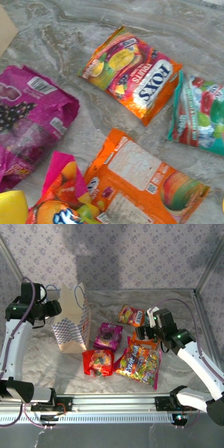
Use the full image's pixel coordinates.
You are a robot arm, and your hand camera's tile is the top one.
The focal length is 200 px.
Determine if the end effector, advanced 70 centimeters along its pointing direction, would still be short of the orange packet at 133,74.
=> No.
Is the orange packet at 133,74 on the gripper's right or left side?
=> Right, as far as I can tell.
